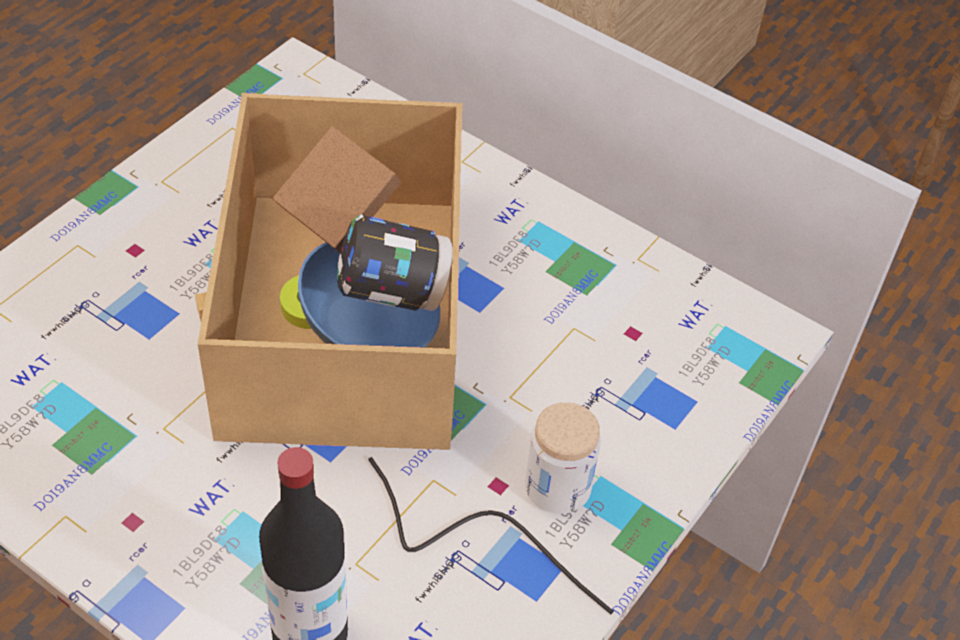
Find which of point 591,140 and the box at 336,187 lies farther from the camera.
point 591,140
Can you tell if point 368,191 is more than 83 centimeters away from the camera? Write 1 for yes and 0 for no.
1
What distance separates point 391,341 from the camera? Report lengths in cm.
157
